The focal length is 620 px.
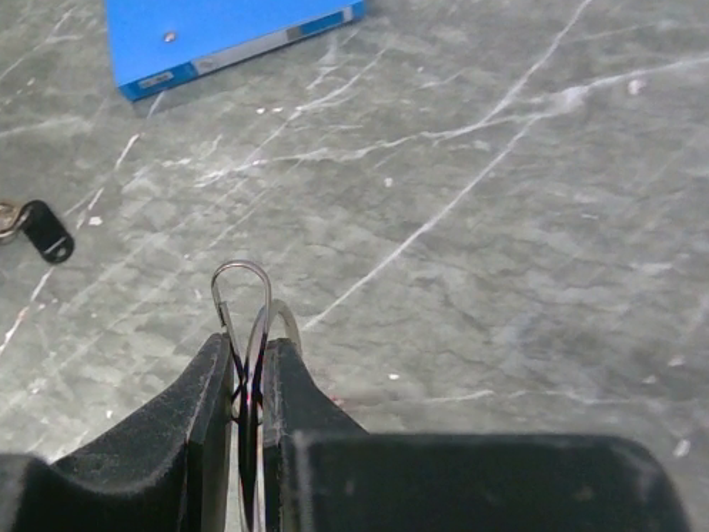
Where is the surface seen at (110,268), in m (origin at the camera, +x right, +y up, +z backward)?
(-0.144, -0.002, -0.350)

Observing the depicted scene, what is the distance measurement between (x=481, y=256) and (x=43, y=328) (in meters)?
0.250

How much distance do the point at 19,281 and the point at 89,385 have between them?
0.085m

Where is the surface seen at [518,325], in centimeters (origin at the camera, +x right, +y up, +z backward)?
(7.9, -2.9, -31.5)

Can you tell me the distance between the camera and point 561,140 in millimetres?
346

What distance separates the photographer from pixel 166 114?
38.2cm

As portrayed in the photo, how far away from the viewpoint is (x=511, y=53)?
368 mm

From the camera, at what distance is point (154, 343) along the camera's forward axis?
1.090ft

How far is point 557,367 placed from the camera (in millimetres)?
307

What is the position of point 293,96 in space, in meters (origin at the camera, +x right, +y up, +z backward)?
(-0.038, 0.103, -0.376)

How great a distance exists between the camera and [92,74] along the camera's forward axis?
15.78 inches

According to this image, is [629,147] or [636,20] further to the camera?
[636,20]

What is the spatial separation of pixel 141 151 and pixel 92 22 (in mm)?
120

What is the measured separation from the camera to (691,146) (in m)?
0.338

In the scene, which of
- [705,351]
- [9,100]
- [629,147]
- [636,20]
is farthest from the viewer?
[9,100]

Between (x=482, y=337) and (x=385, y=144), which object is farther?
(x=385, y=144)

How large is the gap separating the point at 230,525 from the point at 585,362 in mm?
187

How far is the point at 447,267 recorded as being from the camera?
1.081 ft

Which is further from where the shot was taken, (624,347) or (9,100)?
(9,100)

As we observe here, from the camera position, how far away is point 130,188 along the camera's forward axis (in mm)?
367

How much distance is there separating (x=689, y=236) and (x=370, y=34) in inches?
8.21

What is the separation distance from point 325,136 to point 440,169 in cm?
6.9

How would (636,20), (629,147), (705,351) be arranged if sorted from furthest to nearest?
1. (636,20)
2. (629,147)
3. (705,351)
